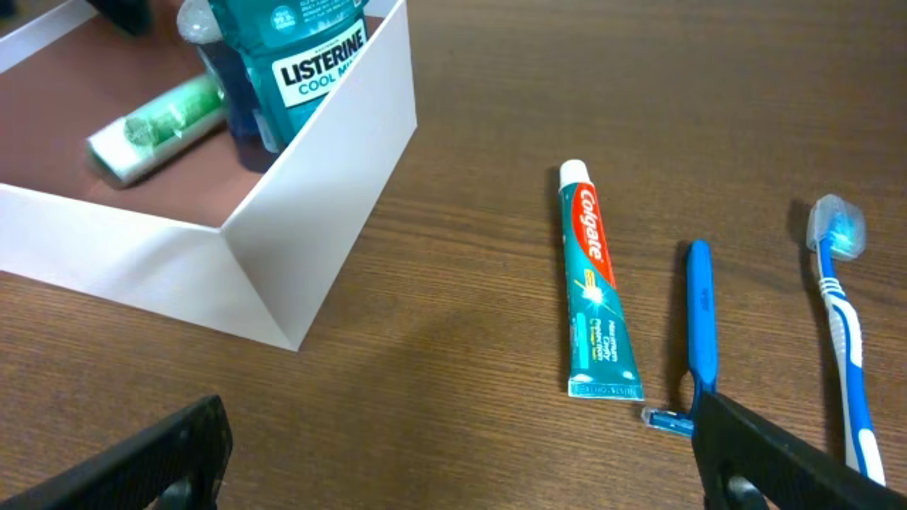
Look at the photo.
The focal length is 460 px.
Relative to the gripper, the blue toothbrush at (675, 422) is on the right.
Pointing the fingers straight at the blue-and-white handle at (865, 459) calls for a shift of 16.7 centimetres to the right and 8.1 centimetres down.
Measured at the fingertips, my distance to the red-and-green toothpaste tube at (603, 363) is 13.6 centimetres.
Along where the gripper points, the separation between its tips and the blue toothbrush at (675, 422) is 7.6 centimetres.
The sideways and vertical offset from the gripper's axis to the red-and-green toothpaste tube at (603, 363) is 7.0 centimetres to the right and 6.2 centimetres down.
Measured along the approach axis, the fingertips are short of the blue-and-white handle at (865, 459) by 6.2 centimetres.
